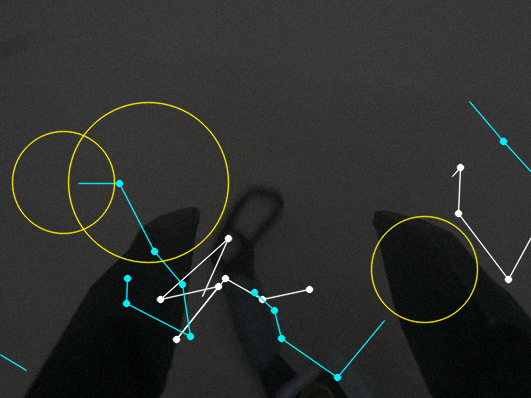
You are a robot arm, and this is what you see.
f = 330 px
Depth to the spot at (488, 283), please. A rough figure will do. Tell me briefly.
6 centimeters or so.
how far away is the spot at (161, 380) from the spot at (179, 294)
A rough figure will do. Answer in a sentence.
I get 2 centimeters.
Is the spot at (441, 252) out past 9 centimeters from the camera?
No.
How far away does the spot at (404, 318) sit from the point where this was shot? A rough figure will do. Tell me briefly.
Estimated at 8 centimeters.
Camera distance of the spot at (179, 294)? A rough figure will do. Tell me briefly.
8 centimeters.
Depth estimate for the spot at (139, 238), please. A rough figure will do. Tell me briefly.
7 centimeters or so.
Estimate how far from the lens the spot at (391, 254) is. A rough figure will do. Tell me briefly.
Roughly 9 centimeters from the viewpoint.
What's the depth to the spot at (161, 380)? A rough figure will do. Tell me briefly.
Around 7 centimeters.
